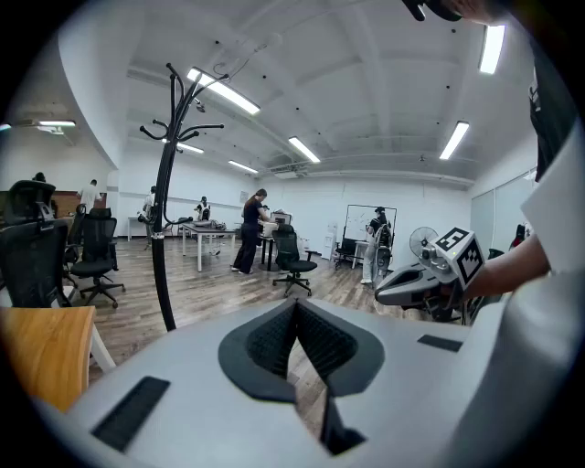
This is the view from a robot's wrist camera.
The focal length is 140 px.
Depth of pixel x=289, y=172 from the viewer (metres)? about 4.672 metres
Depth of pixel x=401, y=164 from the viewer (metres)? about 3.134 metres
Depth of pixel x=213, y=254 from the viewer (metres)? about 3.236 metres
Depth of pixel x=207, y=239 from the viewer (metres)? about 4.675 metres
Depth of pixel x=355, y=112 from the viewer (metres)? about 2.289 metres
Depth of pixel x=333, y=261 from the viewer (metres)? about 4.078 metres
